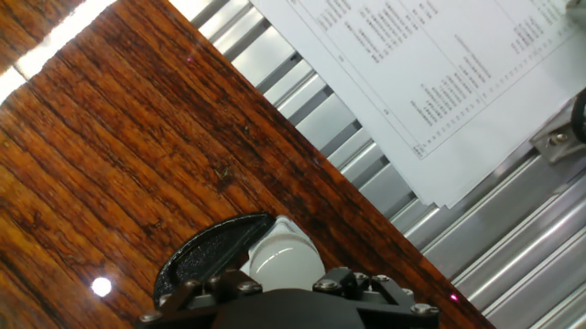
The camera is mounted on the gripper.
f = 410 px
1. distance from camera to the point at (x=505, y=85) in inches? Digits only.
14.0
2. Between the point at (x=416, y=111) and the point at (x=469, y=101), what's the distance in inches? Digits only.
1.8
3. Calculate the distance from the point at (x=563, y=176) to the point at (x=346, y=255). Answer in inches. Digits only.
7.9
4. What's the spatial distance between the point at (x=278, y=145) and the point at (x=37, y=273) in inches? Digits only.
9.7
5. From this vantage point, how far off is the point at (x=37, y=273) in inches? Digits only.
14.7
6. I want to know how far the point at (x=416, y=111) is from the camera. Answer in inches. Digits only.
14.1
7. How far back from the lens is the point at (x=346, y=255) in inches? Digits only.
14.5
